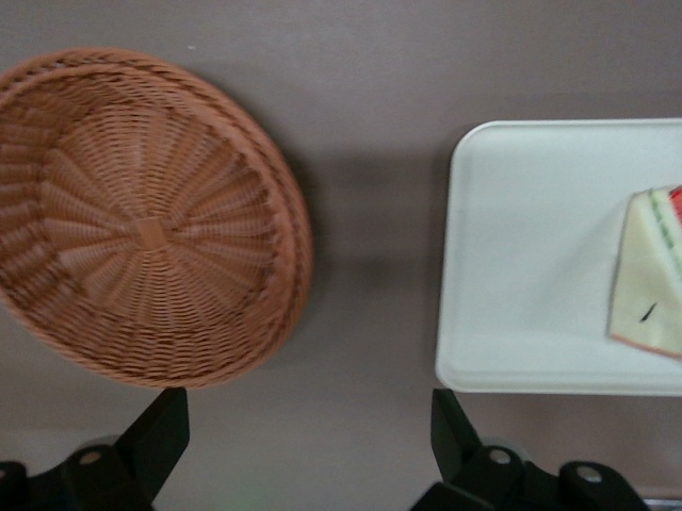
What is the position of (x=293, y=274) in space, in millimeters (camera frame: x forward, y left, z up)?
(337, 41, -11)

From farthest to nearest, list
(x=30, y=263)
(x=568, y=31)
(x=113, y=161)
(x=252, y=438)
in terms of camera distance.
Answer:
1. (x=252, y=438)
2. (x=30, y=263)
3. (x=113, y=161)
4. (x=568, y=31)

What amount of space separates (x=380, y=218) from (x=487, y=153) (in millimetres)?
105

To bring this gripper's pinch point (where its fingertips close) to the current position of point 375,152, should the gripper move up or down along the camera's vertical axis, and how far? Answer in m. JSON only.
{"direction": "up", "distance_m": 0.144}

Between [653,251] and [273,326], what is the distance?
33.2cm

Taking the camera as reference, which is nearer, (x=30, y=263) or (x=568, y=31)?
(x=568, y=31)

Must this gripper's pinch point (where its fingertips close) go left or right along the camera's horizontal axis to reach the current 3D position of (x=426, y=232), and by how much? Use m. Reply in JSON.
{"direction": "right", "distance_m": 0.087}

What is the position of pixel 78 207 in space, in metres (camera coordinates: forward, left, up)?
(0.369, 0.239, 0.049)

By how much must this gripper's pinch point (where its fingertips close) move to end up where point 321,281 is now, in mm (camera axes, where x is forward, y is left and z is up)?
(236, 10, 33)

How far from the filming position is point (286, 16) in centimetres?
31.5

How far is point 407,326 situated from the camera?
414mm

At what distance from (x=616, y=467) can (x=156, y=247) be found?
0.550m

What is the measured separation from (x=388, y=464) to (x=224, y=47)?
18.35 inches

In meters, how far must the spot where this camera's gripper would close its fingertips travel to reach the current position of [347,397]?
0.306

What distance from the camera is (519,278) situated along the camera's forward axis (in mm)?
386

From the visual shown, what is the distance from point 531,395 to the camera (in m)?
0.438

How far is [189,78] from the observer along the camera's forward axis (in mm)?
280

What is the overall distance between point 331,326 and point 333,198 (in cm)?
13.2

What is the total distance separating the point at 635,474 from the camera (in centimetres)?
47.0

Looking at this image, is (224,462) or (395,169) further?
(224,462)

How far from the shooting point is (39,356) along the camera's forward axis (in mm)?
456

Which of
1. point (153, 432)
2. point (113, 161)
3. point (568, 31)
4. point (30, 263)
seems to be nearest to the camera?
point (153, 432)

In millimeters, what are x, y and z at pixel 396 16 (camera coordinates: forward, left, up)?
(311, -40, 186)

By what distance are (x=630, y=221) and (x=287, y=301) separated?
0.305m

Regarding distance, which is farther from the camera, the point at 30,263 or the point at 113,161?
the point at 30,263

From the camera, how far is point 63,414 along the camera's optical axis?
0.488 m

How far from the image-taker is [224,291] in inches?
15.51
